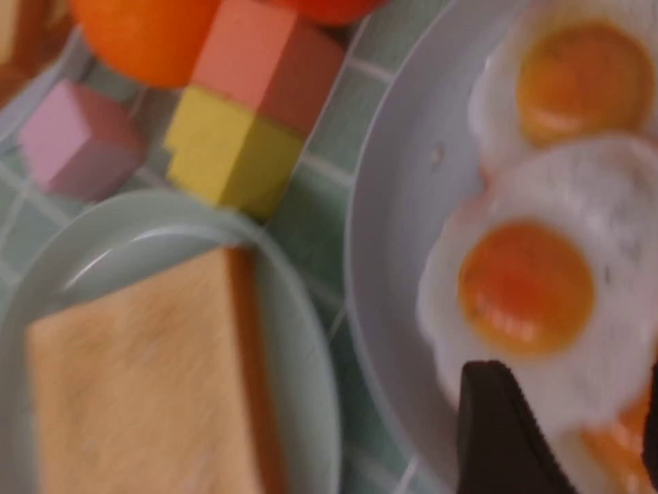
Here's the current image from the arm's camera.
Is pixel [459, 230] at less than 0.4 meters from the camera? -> Yes.
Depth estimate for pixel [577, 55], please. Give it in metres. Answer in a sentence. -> It's 0.195 meters away.
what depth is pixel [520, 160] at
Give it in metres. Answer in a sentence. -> Pixel [520, 160] sits about 0.200 meters away.
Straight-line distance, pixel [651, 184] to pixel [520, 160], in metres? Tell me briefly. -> Approximately 0.039 meters.
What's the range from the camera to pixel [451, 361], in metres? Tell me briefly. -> Estimated at 0.201 meters.
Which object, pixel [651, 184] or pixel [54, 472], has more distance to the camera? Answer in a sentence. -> I'd go with pixel [54, 472].
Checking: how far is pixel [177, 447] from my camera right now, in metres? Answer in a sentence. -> It's roughly 0.228 meters from the lens.
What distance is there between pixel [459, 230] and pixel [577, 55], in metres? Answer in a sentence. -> I get 0.065 meters.
